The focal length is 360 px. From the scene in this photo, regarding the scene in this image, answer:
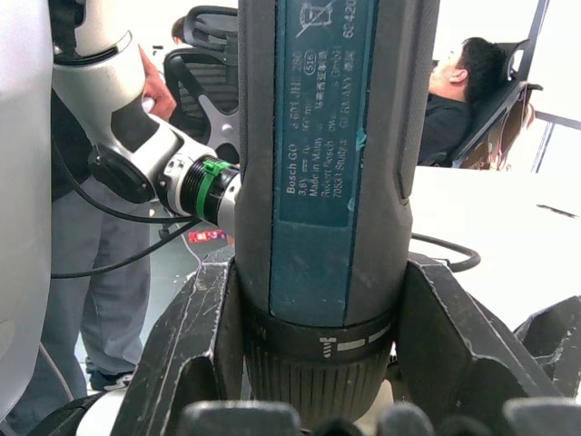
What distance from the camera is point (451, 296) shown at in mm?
67

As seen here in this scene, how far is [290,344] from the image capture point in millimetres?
75

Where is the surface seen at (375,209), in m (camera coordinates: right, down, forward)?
(0.015, -0.002, 0.065)

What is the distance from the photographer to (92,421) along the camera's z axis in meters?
0.249

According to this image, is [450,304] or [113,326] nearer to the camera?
[450,304]

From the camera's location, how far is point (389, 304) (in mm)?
76

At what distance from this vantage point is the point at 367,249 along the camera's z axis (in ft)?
0.219

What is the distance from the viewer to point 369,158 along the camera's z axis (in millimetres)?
62

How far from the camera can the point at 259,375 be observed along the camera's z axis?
8.5 cm

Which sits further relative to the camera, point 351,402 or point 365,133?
point 351,402

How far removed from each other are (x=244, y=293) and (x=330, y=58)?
49mm

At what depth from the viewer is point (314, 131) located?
62mm

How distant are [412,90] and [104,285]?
88.1 cm

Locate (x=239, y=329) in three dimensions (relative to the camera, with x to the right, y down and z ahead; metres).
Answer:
(-0.011, 0.024, 0.077)

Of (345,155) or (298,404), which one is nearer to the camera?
(345,155)

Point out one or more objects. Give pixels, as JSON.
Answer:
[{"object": "person", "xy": [463, 100]}]

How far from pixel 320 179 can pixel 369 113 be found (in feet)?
0.046
